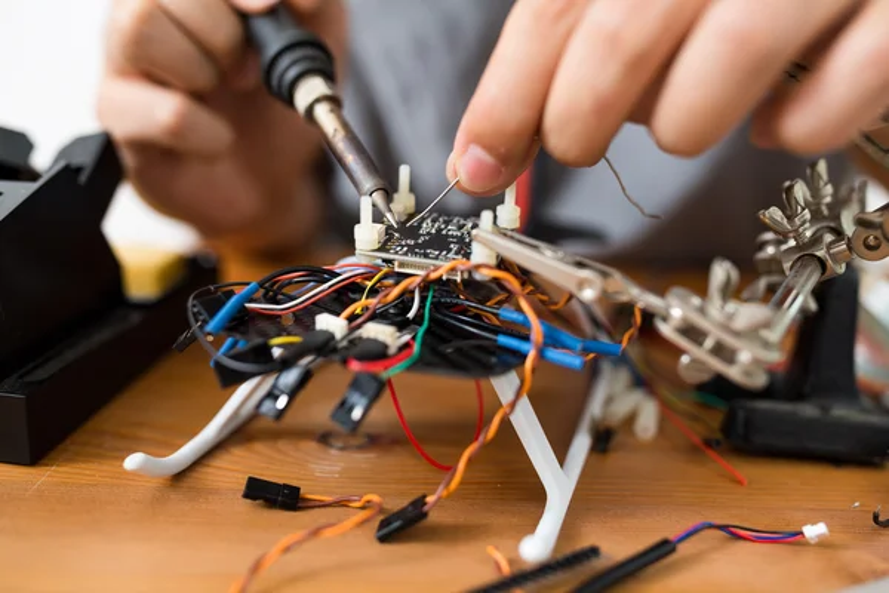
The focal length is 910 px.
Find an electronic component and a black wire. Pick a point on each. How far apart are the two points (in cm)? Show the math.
Electronic component: pixel (425, 245), depth ≈ 28.9 cm
Black wire: pixel (482, 325), depth ≈ 27.2 cm
Difference in the image plane ≈ 3.0 cm
Depth difference = 28.9 - 27.2 = 1.7 cm
Straight-line distance = √(difference in the image plane² + depth difference²) = √(3.0² + 1.7²) = 3.4 cm
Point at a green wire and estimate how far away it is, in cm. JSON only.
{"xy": [415, 341], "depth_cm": 25.3}
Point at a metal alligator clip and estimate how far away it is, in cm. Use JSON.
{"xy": [569, 270], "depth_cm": 24.1}
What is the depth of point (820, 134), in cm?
25.9
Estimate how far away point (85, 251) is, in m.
0.356
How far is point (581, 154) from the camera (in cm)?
27.4
